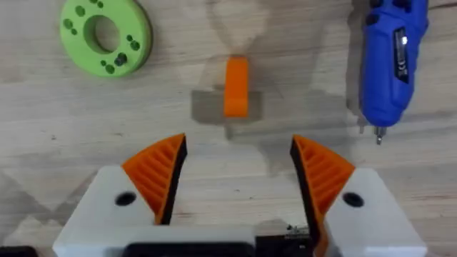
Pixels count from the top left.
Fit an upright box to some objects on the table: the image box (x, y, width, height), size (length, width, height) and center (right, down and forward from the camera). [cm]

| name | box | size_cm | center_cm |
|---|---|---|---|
| orange block | [224, 56, 24, 62] | [4.3, 1.9, 8.6] | [0.8, -4.5, 25.0] |

